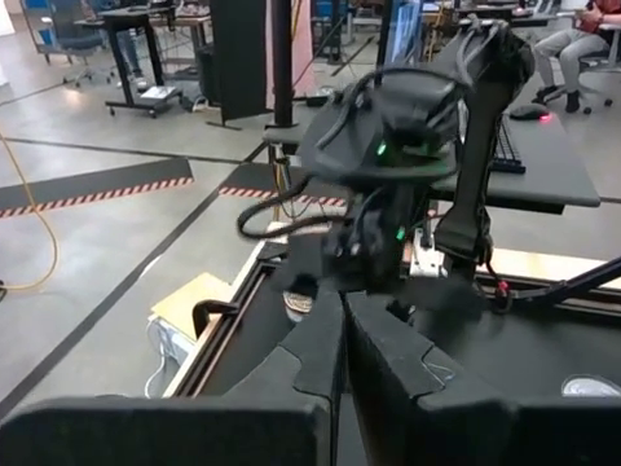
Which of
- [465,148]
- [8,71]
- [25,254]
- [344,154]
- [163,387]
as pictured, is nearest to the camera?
[344,154]

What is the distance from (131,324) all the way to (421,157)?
5.953ft

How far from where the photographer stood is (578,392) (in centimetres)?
54.4

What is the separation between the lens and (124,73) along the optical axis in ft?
13.35

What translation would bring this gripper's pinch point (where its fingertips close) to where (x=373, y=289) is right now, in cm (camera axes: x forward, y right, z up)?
(22.4, 4.1, -2.5)

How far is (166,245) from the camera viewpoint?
7.696ft

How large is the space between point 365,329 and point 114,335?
77.17 inches

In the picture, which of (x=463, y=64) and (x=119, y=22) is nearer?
(x=463, y=64)

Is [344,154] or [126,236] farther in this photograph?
[126,236]

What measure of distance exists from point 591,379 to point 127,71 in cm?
451.8

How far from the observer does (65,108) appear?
443.3 cm

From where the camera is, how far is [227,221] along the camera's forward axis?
8.274 feet

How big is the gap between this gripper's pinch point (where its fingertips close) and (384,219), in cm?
23.3

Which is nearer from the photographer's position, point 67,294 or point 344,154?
point 344,154

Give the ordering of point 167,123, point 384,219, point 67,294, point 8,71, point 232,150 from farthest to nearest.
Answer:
point 8,71, point 167,123, point 232,150, point 67,294, point 384,219

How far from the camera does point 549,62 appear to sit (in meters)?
4.07

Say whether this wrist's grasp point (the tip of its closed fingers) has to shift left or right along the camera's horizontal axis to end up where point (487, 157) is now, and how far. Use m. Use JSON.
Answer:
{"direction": "right", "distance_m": 0.246}

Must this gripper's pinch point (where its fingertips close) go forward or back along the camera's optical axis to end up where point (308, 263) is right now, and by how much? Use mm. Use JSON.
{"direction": "forward", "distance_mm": 205}

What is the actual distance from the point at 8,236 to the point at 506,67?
2.83 metres

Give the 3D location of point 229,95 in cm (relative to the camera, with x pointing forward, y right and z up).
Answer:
(359.5, -69.5, 118.3)

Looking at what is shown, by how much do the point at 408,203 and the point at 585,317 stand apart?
20.88 inches

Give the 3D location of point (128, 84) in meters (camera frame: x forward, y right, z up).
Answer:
(4.158, -1.819, 1.482)

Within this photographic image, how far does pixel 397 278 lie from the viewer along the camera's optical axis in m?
0.34

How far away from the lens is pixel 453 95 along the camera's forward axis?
1.128ft

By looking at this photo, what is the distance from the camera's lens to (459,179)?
2.112 ft

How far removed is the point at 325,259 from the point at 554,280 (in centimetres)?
61.5

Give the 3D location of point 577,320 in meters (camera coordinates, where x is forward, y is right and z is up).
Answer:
(0.686, 0.438, -0.143)
